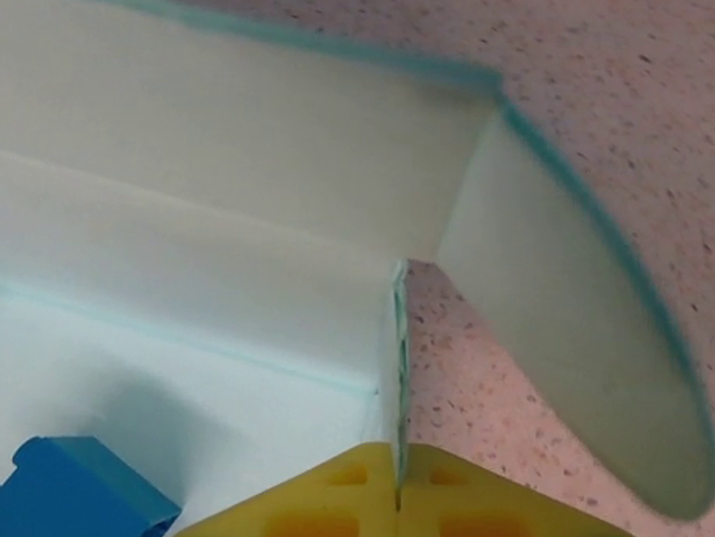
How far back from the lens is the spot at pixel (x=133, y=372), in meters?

0.208 meters.

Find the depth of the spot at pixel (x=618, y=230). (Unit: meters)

0.212 meters.

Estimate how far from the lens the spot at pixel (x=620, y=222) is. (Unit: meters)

0.213 meters.

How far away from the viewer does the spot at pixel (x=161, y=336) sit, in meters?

0.210 meters.

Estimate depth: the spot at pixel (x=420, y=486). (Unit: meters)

0.077 meters.

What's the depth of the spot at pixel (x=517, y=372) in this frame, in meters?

0.204 meters.

